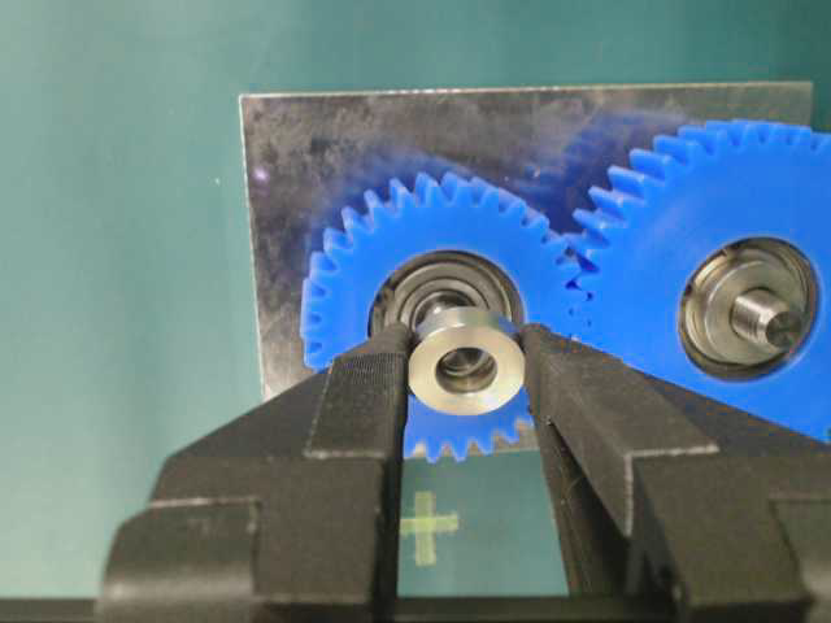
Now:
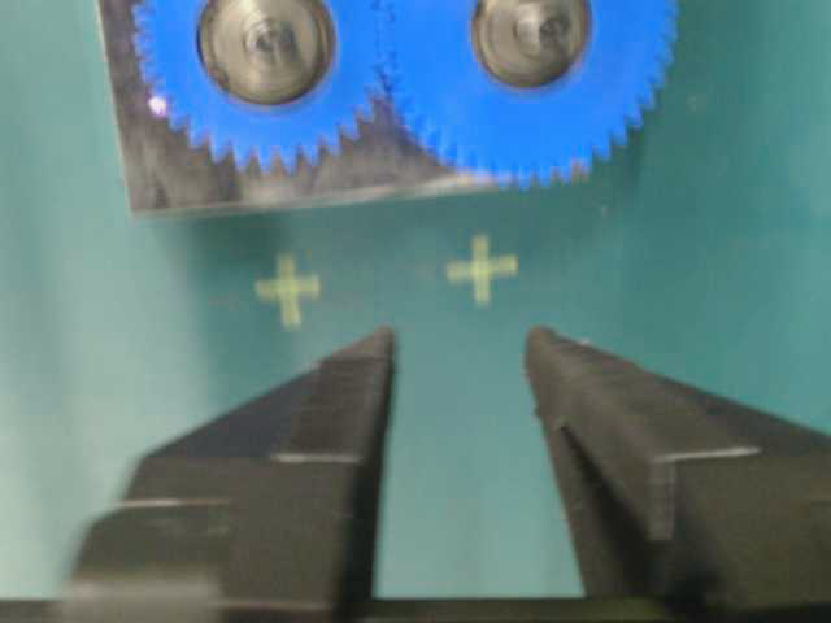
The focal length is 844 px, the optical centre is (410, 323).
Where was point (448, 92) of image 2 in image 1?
hidden
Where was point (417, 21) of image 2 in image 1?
[619, 306]
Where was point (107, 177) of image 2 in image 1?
[240, 399]
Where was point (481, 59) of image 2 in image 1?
[687, 345]
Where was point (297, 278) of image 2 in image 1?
[432, 507]
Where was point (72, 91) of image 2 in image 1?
[212, 312]
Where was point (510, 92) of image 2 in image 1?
[717, 381]
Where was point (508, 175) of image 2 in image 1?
hidden
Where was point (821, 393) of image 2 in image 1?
out of view
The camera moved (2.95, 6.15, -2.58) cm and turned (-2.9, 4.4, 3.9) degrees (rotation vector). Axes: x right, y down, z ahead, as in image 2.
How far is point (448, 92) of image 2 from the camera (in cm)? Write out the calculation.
Match in image 1: hidden, so can't triangulate
Depth by eye ~ 22.5 cm
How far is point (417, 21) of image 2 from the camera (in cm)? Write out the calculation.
Match in image 1: (619, 306)
Lens distortion: small
With the camera's turn undone = (619, 306) rotated by (2.9, -4.4, -3.9) degrees = (549, 252)
Shift in y = 252 - 21 = 231 px
Pixels from centre = 252 - 323 = -71 px
Depth = (focal length * move down - pixels from centre * move ahead) / shift = (844 * 6.15 - (-71) * (-2.58)) / 231 = (5190.6 - 183.18) / 231 = 5007.42 / 231 = 21.7 cm
